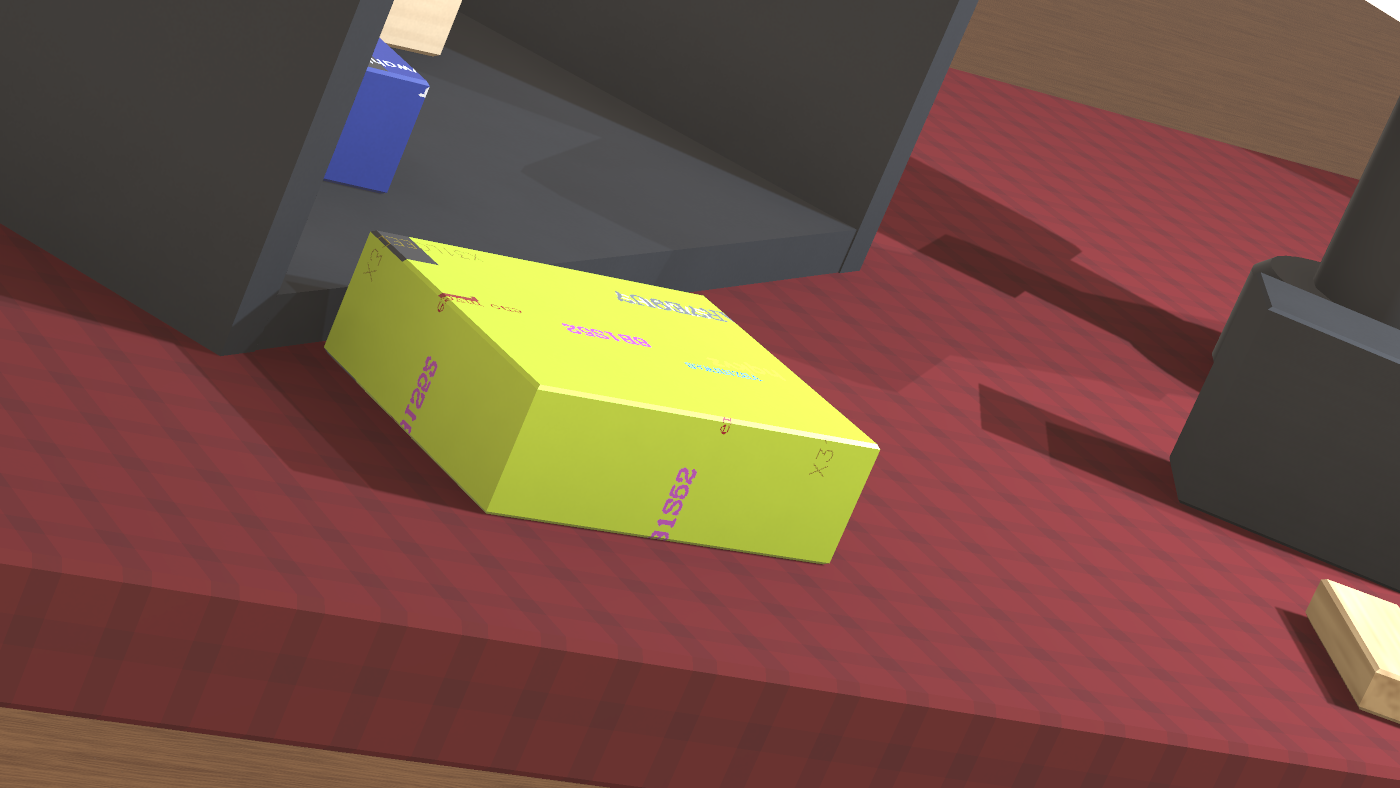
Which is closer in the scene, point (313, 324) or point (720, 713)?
point (720, 713)

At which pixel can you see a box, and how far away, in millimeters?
(598,401), 807 millimeters

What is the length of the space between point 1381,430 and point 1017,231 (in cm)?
23.6

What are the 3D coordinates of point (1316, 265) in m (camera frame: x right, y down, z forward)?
(0.178, -0.037, 1.175)

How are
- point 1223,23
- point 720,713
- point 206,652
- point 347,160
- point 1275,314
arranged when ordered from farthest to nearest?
1. point 1223,23
2. point 1275,314
3. point 347,160
4. point 720,713
5. point 206,652

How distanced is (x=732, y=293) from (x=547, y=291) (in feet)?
0.579

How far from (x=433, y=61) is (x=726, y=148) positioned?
0.086m

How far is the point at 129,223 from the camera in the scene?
838 millimetres

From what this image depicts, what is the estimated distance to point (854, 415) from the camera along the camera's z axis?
97.4cm

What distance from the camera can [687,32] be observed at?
110.9 centimetres

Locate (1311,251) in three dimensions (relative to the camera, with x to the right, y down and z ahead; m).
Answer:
(0.206, -0.048, 1.375)

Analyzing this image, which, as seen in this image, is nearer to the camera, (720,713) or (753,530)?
(720,713)

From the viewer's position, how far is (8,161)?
851 millimetres

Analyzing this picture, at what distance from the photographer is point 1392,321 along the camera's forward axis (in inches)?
44.43

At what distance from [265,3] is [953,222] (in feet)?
1.372

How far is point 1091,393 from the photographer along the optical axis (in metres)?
1.083

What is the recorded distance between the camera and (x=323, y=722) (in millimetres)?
741

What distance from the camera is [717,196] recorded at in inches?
41.86
